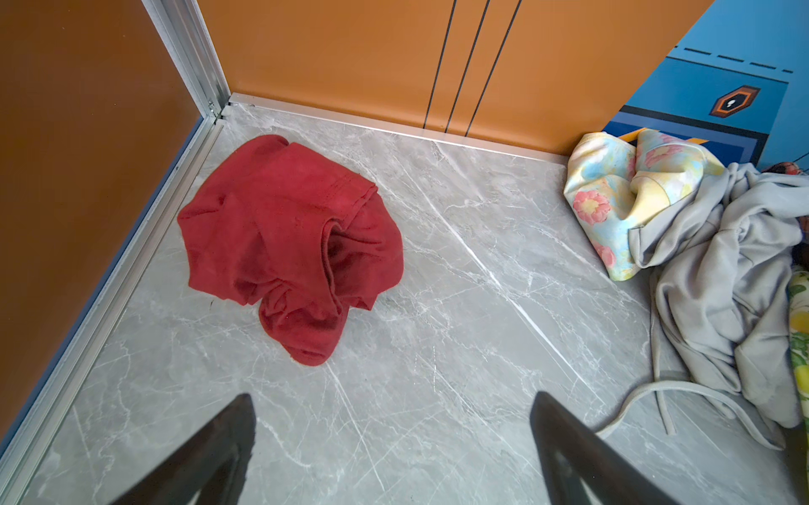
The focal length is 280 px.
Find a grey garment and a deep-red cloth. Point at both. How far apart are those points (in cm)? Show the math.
Grey garment: pixel (723, 237), depth ≈ 30.1 cm
Deep-red cloth: pixel (293, 239), depth ≈ 20.0 cm
Difference across the image ≈ 42.1 cm
Depth difference = 30.1 - 20.0 = 10.1 cm
Distance = √(difference across the image² + depth difference²) = √(42.1² + 10.1²) = 43.3 cm
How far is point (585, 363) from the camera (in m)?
0.311
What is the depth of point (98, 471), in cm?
22.4
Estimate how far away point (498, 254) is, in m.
0.361
